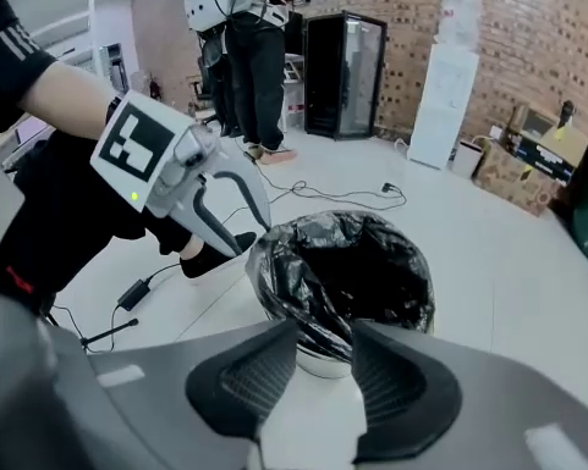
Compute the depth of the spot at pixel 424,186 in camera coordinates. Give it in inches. 36.5 in
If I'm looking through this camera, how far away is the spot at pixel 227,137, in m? 1.759 m
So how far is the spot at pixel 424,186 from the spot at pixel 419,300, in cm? 103.3 cm
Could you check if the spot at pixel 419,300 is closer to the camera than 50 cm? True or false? True
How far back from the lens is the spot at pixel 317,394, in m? 0.353 m
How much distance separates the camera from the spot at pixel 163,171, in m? 0.159 m
